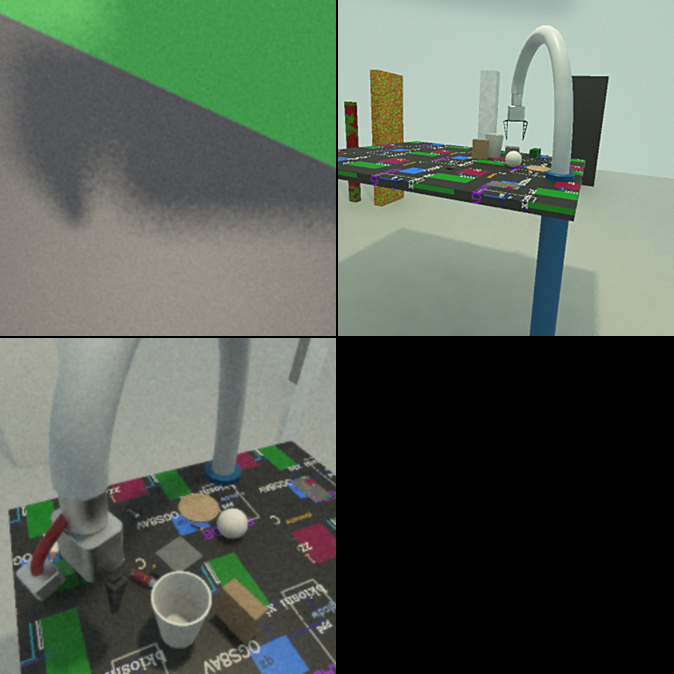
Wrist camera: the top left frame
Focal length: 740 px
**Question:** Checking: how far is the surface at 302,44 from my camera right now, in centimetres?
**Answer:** 15.8 centimetres

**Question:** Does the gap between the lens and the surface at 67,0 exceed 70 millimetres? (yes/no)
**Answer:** Yes

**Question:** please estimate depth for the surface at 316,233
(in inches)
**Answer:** 6.5 inches

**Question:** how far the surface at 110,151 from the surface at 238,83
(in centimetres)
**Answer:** 3.2 centimetres

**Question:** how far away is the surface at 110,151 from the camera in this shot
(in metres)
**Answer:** 0.167 metres

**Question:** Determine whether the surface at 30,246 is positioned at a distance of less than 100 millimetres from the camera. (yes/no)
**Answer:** No

